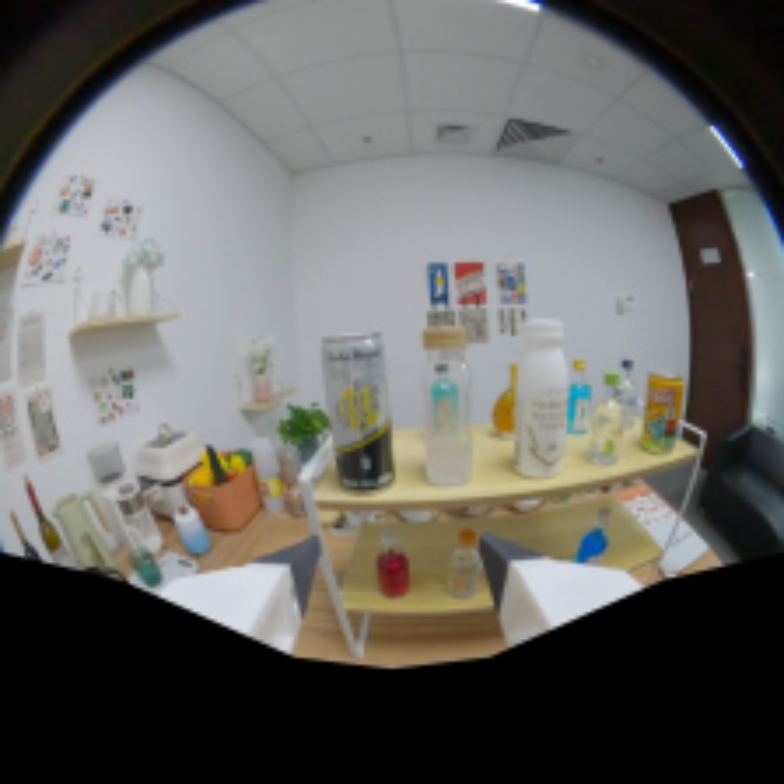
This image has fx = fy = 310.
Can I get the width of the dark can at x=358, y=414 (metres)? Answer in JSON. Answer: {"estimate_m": 0.048}
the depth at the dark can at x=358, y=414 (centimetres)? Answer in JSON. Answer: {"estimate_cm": 25.5}
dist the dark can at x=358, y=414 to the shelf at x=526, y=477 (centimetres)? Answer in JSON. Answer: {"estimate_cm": 17.3}
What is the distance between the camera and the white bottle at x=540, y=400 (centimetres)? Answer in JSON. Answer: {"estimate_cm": 24.7}
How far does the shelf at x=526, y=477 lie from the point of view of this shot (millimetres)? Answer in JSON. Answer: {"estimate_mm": 272}
